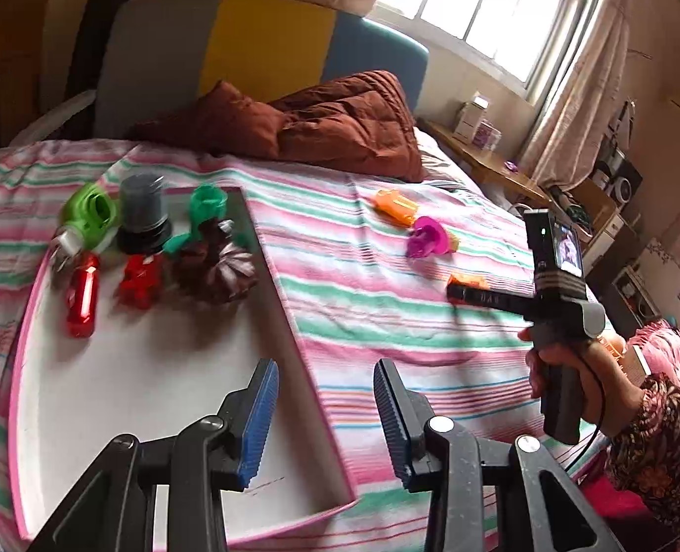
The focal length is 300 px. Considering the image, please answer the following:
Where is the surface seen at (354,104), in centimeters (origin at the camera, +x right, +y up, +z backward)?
(3.3, 35.4, -55.7)

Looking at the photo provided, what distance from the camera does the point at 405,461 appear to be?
0.225ft

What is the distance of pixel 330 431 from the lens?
14.7 cm

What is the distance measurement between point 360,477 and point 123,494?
15.2 centimetres

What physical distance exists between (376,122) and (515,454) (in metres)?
0.609

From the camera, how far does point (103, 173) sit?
0.969ft

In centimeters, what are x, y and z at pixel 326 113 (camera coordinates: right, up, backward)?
(-2.3, 31.1, -52.4)

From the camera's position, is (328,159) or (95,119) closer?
(328,159)

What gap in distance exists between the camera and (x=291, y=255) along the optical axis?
0.296 metres

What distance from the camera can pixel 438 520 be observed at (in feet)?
0.147

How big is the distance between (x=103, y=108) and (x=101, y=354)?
1.001 meters

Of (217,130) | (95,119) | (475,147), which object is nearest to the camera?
(217,130)

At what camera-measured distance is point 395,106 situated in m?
0.583

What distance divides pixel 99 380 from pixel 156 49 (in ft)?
3.279

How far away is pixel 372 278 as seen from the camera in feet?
1.038

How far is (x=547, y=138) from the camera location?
130.2 cm

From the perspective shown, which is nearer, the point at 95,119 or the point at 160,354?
the point at 160,354

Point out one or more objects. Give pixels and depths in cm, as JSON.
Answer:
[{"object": "green toy", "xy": [90, 219], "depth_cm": 18.9}, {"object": "red bottle", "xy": [83, 303], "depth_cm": 15.3}, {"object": "white pink-rimmed tray", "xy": [135, 384], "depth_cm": 15.2}, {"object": "grey cylinder", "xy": [142, 214], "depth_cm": 21.2}]
